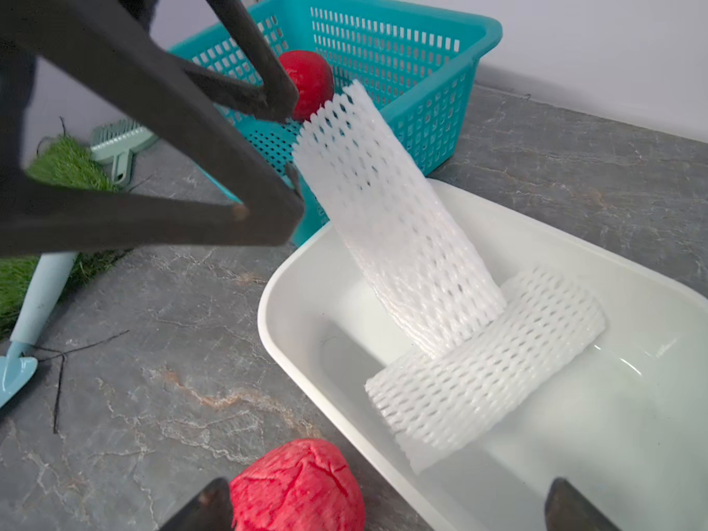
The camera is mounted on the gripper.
Sideways direction for the white plastic tub located at x=643, y=422 to reach alignment with the gripper, in image terms: left.
Measured against the apple being worked located at x=307, y=70, the white plastic tub located at x=643, y=422 falls to the right in the image.
Distance to the camera of the apple being worked located at x=307, y=70, compared with the white plastic tub located at x=643, y=422: farther.
The white plastic tub located at x=643, y=422 is the target; the vertical direction the apple being worked located at x=307, y=70 needs to travel in the image is down.
